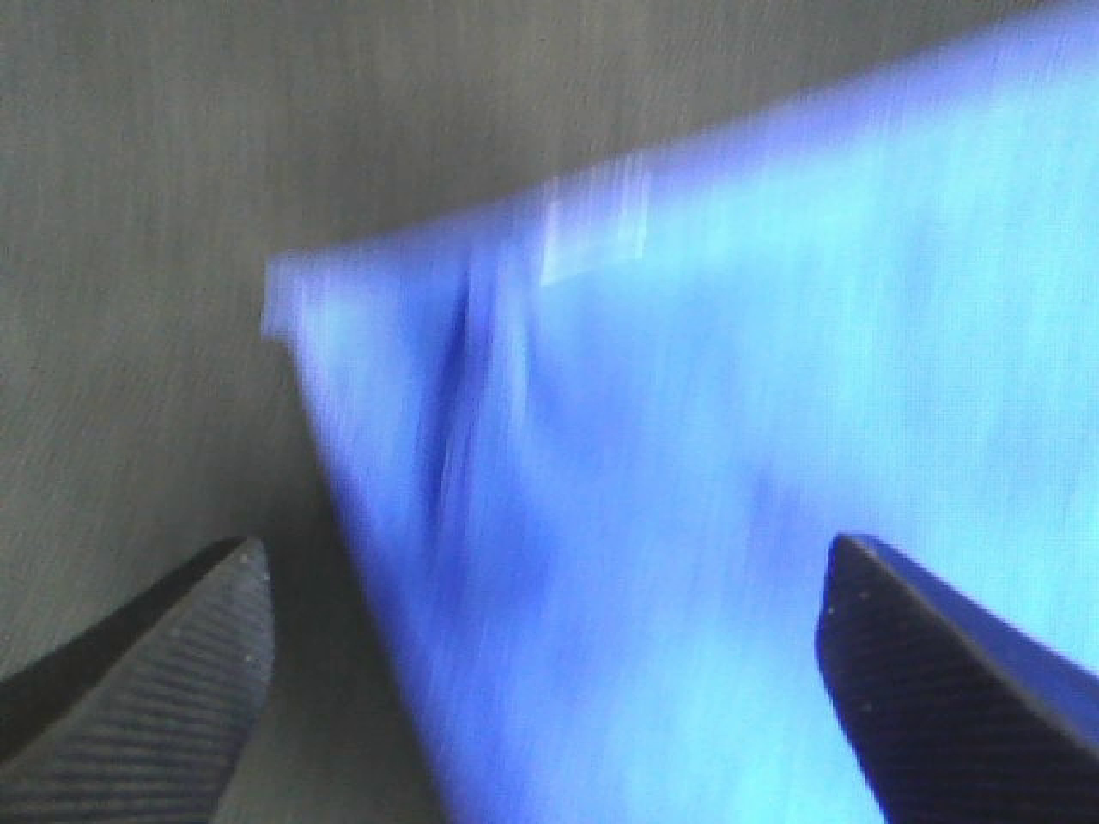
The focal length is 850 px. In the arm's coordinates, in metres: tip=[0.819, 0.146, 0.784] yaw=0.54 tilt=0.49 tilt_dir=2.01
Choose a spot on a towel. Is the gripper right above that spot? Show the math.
Towel: pixel (686, 515)
Where the gripper would land: (525, 560)
Gap right in the picture ≈ 0.035 m
Gap up in the picture ≈ 0.009 m
Picture right, in the arm's axes = (cos(yaw), sin(yaw)) = (cos(0.54), sin(0.54)) = (0.858, 0.514)
Picture up, in the arm's axes = (-sin(yaw), cos(yaw)) = (-0.514, 0.858)
Move = gap right × picture right + gap up × picture up = 0.035 × (0.858, 0.514) + 0.009 × (-0.514, 0.858) = (0.025, 0.026) m
Goal = tip + move = (0.819, 0.146) + (0.025, 0.026) = (0.844, 0.172) m
Distance to move = √(0.025² + 0.026²) = 0.036 m
Lined up (within 0.02 m)? 0.036 ≥ 0.02, so no
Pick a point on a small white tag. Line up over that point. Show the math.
Small white tag: pixel (593, 239)
Where the gripper would land: (525, 560)
Gap right in the picture ≈ 0.014 m
Gap up in the picture ≈ 0.071 m
Picture right, in the arm's axes = (cos(yaw), sin(yaw)) = (cos(0.54), sin(0.54)) = (0.858, 0.514)
Picture up, in the arm's axes = (-sin(yaw), cos(yaw)) = (-0.514, 0.858)
Move = gap right × picture right + gap up × picture up = 0.014 × (0.858, 0.514) + 0.071 × (-0.514, 0.858) = (-0.024, 0.068) m
Goal = tip + move = (0.819, 0.146) + (-0.024, 0.068) = (0.795, 0.214) m
Distance to move = √((-0.024)² + 0.068²) = 0.072 m
Lined up to begin with (within 0.02 m)? 0.072 ≥ 0.02, so no
